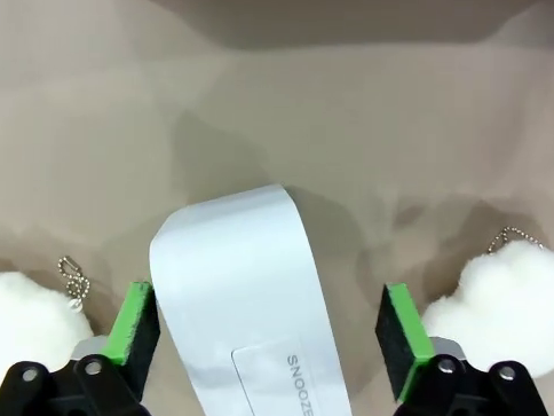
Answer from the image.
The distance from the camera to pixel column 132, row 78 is 167 mm.
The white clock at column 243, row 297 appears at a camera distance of 116 mm.
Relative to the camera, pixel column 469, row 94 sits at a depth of 175 mm.
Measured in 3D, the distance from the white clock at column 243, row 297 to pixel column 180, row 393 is 118 mm.
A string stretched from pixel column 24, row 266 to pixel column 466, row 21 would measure 246 mm.
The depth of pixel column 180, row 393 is 200 mm.
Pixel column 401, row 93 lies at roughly 173 mm from the camera.
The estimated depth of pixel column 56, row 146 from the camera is 170 mm.
